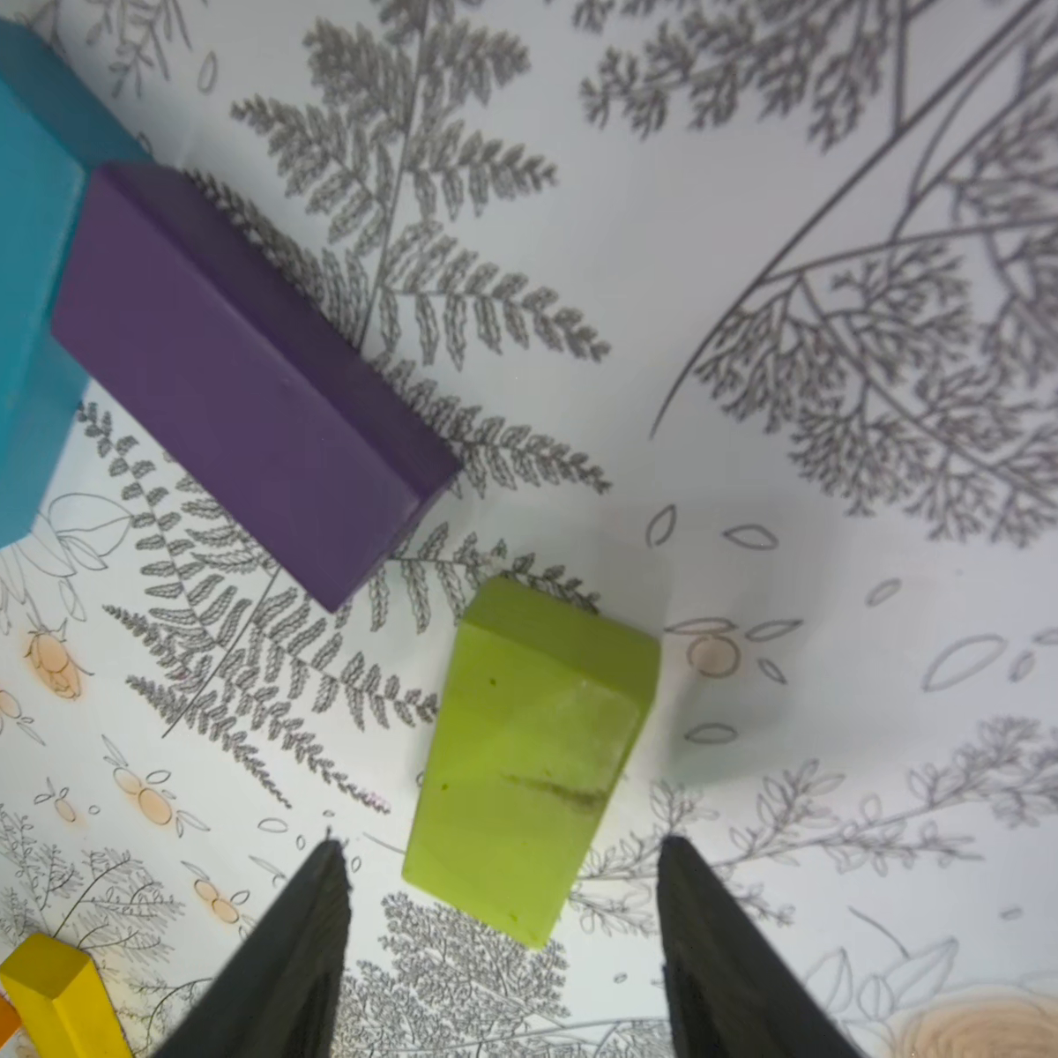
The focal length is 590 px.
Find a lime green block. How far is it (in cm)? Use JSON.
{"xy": [532, 761], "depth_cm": 9.3}
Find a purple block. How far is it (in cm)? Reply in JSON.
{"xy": [244, 384], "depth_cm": 8.3}
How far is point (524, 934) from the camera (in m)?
0.109
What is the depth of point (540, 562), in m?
0.096
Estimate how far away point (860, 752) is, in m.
0.091
